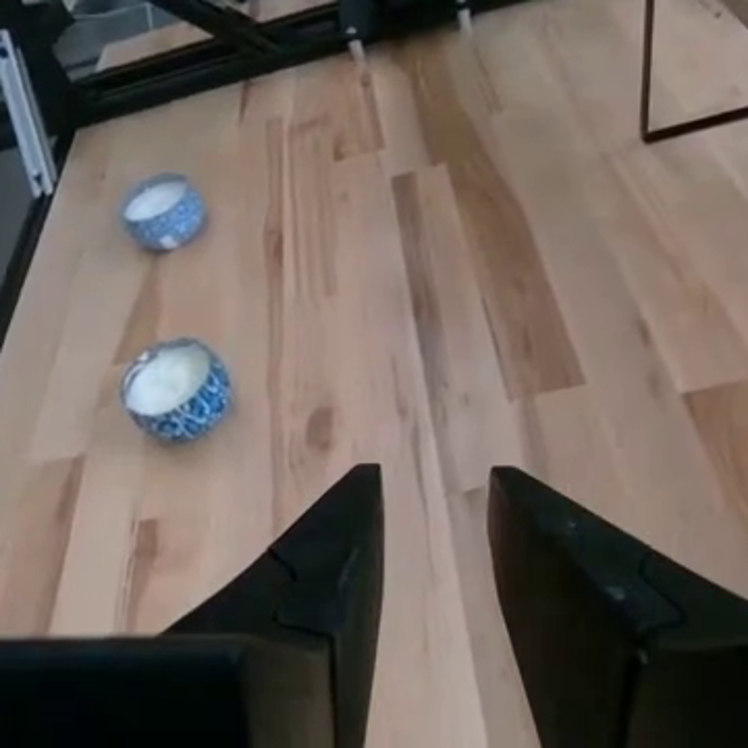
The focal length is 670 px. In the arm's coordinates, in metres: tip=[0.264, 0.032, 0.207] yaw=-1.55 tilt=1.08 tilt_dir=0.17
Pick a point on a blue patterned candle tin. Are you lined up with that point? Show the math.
Blue patterned candle tin: at (177, 381)
Going straight down, the gripper lands: below the picture
Error right in the picture ≈ -0.184 m
Error up in the picture ≈ 0.198 m
Picture right, in the arm's axes = (cos(yaw), sin(yaw)) = (cos(-1.55), sin(-1.55)) = (0.021, -1.000)
Picture up, in the arm's axes = (-sin(yaw), cos(yaw)) = (1.000, 0.021)
Move = error right · picture right + error up · picture up = -0.184 · (0.021, -1.000) + 0.198 · (1.000, 0.021) = (0.194, 0.188) m
New position = tip + move = (0.264, 0.032) + (0.194, 0.188) = (0.458, 0.220) m
Length of the move = √(0.194² + 0.188²) = 0.270 m
Lined up (within 0.02 m)? 0.270 ≥ 0.02, so no
